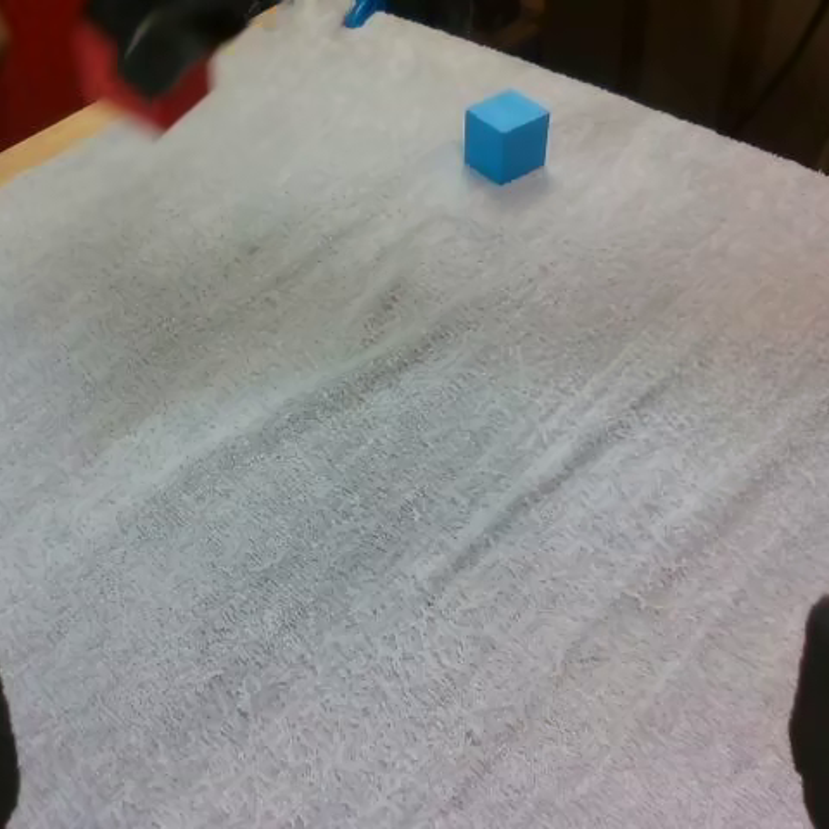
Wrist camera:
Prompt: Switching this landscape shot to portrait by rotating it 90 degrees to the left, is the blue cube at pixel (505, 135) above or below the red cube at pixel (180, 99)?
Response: above

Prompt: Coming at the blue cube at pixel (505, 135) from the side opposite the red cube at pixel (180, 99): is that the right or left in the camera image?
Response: right

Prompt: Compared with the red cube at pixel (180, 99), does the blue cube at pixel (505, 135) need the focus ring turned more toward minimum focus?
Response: no

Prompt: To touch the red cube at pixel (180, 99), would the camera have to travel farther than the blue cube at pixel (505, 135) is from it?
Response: no

